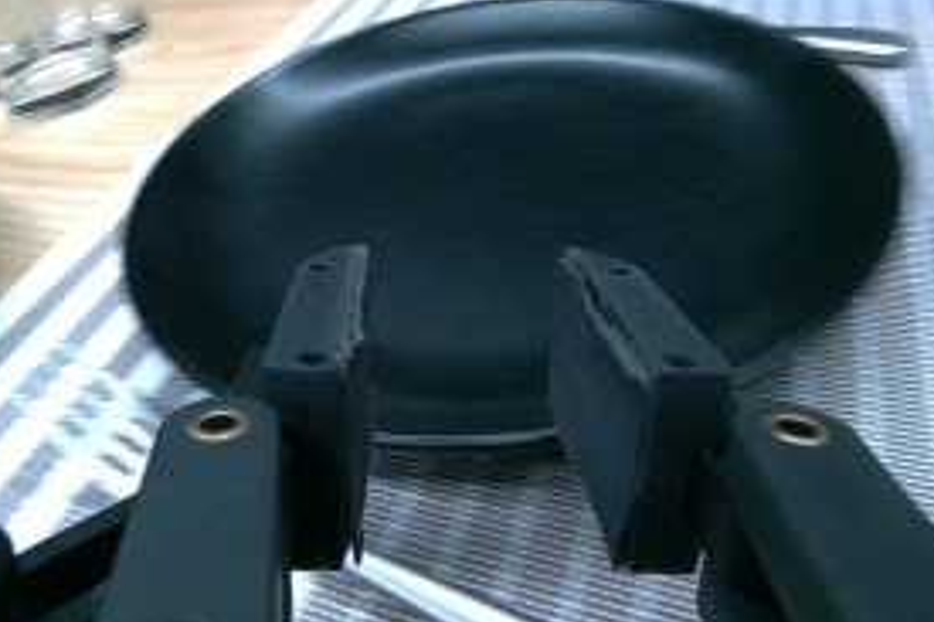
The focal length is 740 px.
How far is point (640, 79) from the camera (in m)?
0.253
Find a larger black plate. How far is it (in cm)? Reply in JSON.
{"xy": [497, 134], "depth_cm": 25.1}
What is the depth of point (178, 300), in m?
0.193
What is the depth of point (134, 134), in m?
0.323
